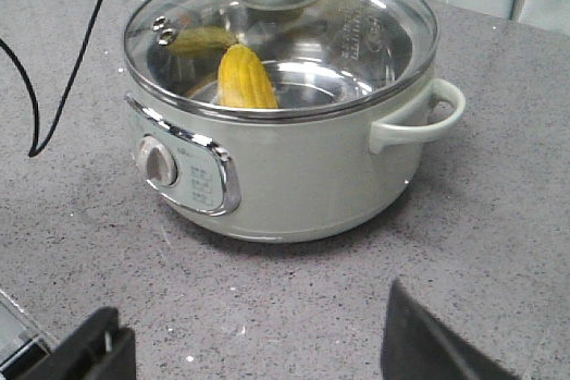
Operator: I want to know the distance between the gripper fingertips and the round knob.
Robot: Roughly 28 centimetres.
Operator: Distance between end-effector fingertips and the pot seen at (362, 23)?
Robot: Approximately 41 centimetres.
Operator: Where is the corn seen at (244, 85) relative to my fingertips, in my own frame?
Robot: Estimate: 1 centimetre to the left, 0 centimetres up and 34 centimetres forward.
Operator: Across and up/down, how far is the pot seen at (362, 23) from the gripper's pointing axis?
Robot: To line the gripper up with the pot seen at (362, 23) in its own frame, it should move 10 centimetres right and 5 centimetres up.
